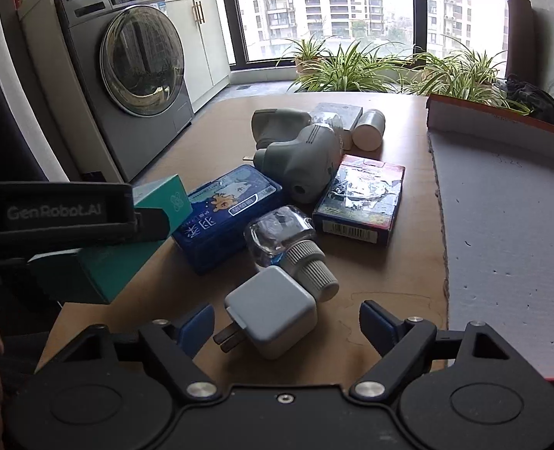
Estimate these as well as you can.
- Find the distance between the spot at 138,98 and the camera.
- 92.6 cm.
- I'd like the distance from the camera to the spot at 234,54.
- 172.8 cm.
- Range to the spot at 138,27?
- 82.0 cm.
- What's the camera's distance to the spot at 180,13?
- 110.7 cm.
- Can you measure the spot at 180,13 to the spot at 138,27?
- 42.5 cm.
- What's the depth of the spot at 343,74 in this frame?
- 103.8 cm.
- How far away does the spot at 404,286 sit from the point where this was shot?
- 17.3 cm.
